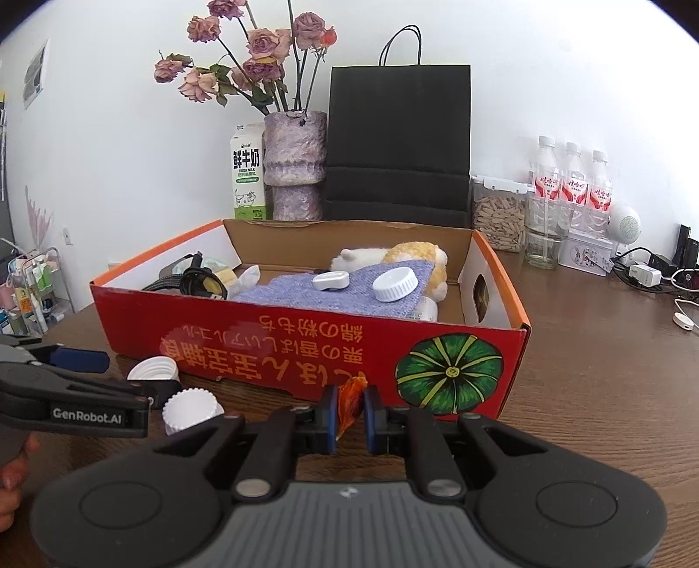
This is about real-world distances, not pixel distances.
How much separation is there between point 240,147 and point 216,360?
1.824ft

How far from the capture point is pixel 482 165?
0.557m

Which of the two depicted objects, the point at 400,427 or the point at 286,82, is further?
the point at 286,82

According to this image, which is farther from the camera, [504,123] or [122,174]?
[122,174]

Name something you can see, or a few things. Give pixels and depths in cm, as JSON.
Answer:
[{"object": "wooden table", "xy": [590, 393], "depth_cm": 20.0}, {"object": "milk carton", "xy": [248, 177], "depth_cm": 61.5}, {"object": "red cardboard box", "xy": [306, 350], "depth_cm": 18.3}]

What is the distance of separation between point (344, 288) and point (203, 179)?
722mm

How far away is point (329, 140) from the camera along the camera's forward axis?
0.525 metres

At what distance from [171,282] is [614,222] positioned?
0.738m

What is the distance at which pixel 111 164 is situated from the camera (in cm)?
81.5

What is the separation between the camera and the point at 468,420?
84 millimetres

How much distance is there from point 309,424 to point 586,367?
26.1 cm

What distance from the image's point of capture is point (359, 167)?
534 mm

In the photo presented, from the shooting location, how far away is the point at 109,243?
980 mm

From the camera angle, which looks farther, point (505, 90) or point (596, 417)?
point (505, 90)

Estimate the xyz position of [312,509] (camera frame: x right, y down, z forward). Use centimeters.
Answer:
(-0.7, 3.4, 4.9)

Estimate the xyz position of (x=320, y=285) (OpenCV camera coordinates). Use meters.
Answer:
(-0.023, -0.023, 0.247)

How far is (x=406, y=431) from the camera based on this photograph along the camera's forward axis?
87 millimetres

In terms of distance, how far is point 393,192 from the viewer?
1.753 feet
